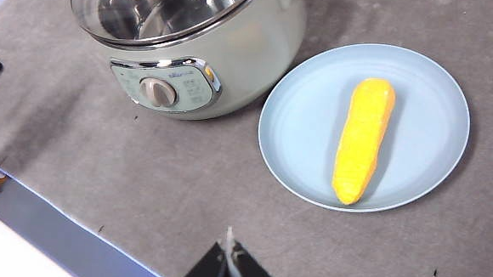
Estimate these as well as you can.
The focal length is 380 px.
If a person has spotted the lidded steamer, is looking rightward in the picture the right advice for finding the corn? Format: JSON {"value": "yes"}
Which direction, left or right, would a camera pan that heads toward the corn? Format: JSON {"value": "right"}
